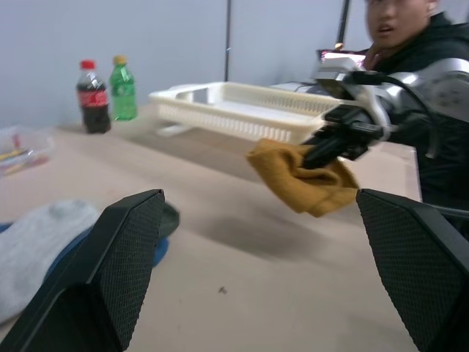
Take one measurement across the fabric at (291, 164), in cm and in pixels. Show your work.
True size ≈ 10.9 cm
Edge pixels: (263, 139), (340, 207)
Size in pixels = √((340 - 263)² + (207 - 139)²) = 103 px
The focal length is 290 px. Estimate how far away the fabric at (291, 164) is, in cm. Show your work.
Distance from the camera = focal length · true size / size in pixels = 290 · 10.9 / 103 = 30.7 cm
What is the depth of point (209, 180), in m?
0.468
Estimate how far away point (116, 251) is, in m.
0.064
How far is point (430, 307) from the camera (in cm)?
6.5
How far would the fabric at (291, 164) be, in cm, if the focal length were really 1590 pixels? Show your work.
Distance from the camera = focal length · true size / size in pixels = 1590 · 10.9 / 103 = 168.3 cm
